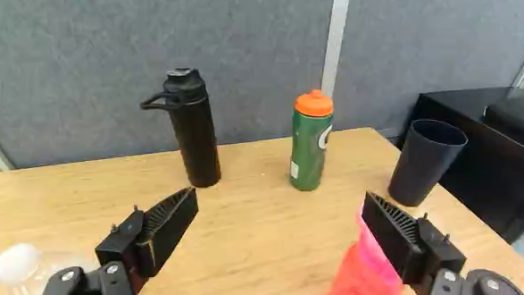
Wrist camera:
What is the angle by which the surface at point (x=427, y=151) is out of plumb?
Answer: 8°
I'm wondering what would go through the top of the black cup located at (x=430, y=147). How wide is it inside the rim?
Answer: 3 inches
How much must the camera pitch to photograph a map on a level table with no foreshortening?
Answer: 55°
